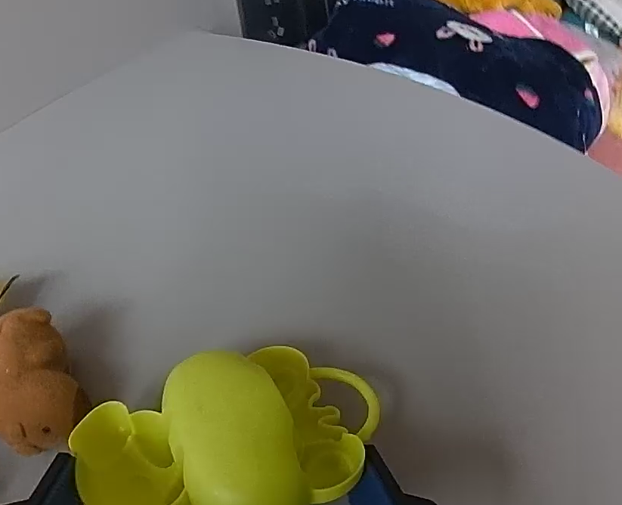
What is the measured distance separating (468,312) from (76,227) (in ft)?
0.577

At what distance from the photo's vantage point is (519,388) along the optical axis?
0.453 feet

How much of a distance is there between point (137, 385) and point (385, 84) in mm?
255

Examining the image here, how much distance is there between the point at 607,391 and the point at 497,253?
0.071m

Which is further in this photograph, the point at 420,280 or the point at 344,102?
the point at 344,102

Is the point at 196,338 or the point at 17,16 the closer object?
the point at 196,338

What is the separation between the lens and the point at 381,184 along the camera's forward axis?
21.6 cm

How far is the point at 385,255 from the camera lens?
0.595 feet

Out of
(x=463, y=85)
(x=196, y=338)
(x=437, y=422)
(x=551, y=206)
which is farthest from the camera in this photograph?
(x=463, y=85)

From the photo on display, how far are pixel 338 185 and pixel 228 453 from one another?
14.7cm

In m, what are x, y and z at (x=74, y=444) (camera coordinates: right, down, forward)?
(-0.060, 0.048, 0.100)

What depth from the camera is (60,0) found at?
0.293 metres

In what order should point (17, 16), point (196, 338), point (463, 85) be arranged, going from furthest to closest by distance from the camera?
point (463, 85), point (17, 16), point (196, 338)

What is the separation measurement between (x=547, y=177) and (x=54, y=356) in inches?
9.55

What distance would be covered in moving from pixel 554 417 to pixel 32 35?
0.401 m

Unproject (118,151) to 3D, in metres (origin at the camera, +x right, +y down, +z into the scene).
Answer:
(-0.109, -0.063, 0.251)

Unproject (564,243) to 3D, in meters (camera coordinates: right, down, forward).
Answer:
(0.116, -0.009, 0.190)

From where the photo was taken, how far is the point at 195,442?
3.71 inches

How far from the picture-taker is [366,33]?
0.430 m

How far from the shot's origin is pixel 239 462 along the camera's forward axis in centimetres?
9.0

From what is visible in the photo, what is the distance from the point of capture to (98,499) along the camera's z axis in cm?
9.2

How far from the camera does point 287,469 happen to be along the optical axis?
0.092 m

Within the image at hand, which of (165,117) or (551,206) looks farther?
(165,117)
